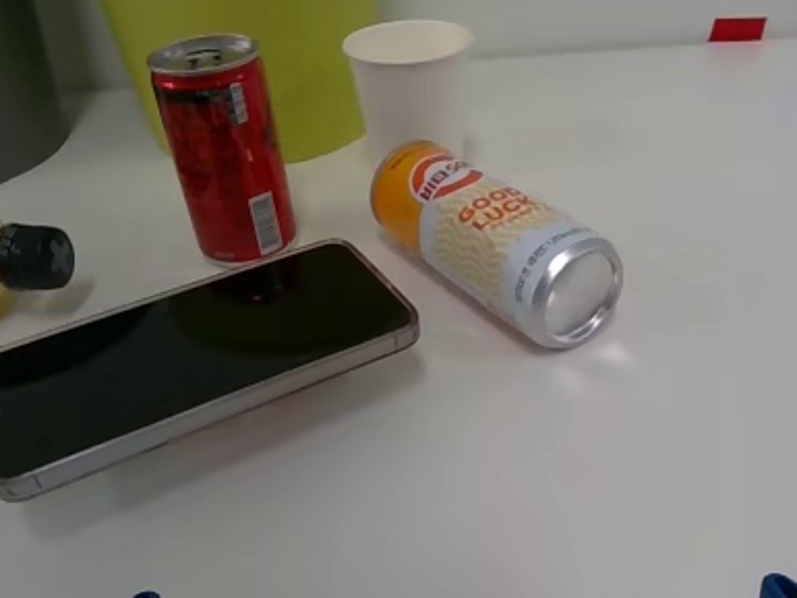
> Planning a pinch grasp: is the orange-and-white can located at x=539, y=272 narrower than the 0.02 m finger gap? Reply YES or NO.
NO
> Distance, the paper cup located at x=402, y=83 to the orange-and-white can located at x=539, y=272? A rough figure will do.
16 cm
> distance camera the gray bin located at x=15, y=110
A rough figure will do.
51 cm
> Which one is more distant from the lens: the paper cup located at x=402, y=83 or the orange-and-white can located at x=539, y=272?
the paper cup
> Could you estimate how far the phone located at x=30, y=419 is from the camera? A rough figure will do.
29 cm
